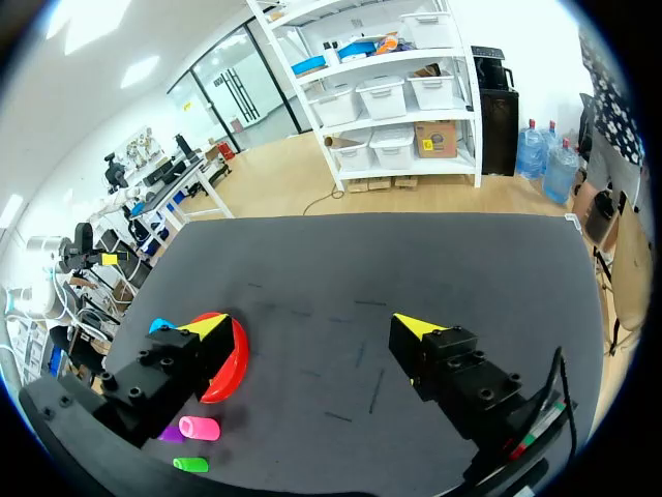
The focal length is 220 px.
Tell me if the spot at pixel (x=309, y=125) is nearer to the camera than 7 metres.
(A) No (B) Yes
(B)
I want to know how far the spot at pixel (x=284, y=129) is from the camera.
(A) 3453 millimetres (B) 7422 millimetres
(A)
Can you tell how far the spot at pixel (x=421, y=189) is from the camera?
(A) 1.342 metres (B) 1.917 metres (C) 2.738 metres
(A)
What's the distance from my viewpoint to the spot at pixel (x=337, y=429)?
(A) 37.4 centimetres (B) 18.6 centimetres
(B)
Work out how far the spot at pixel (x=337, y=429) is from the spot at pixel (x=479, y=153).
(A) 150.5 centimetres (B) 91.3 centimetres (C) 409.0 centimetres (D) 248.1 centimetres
(A)
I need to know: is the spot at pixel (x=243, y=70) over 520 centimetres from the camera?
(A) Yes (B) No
(B)
